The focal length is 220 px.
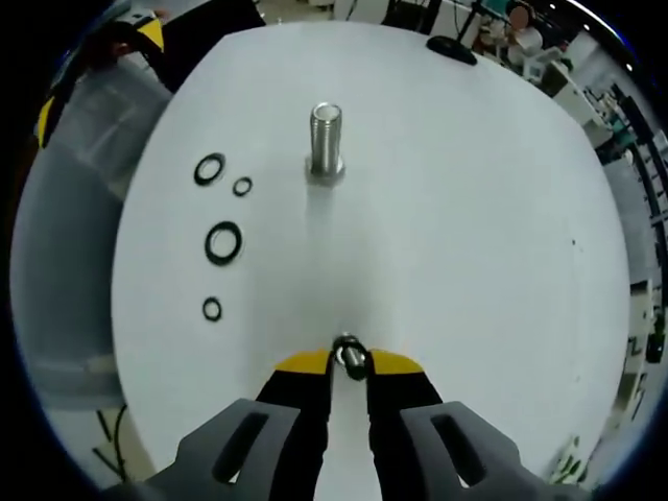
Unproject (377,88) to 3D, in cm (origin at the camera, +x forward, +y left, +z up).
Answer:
(20.2, -4.1, 19.4)

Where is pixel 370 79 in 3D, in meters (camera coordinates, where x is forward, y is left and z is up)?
(0.205, -0.034, 0.212)

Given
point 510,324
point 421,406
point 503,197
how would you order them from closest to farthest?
point 421,406, point 510,324, point 503,197

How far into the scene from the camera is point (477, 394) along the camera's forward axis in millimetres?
141

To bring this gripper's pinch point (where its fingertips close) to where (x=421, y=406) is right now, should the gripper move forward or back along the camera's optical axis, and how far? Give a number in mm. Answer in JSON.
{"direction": "back", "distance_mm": 65}

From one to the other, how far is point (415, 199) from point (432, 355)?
125mm

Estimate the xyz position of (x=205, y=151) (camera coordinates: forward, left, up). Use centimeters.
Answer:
(17.0, 13.4, 10.1)

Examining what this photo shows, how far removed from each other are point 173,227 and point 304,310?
137 mm

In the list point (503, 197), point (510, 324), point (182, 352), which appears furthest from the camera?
point (503, 197)

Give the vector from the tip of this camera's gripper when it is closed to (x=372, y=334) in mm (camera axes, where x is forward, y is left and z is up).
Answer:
(23, -17, 6)

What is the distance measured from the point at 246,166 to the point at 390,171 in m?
0.124

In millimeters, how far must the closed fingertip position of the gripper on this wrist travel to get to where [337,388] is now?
37

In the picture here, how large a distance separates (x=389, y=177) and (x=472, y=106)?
0.200 meters

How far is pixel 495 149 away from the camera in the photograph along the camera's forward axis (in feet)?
0.652

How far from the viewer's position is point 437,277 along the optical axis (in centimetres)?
16.0

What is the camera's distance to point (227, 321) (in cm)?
14.2

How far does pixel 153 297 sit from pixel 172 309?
0.085 ft

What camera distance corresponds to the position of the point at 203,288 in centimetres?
14.5

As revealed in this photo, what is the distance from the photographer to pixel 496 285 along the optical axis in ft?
0.534

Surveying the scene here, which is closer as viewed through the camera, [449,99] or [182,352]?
[182,352]

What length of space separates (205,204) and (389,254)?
15.7cm

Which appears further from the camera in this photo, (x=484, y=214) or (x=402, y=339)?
(x=484, y=214)

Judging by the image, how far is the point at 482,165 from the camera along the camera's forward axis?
19.0 cm

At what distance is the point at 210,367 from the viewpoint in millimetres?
133

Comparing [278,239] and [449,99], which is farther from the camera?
[449,99]

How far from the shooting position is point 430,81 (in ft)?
0.712

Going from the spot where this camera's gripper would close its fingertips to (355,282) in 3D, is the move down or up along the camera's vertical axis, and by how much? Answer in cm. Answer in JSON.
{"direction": "up", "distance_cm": 4.2}
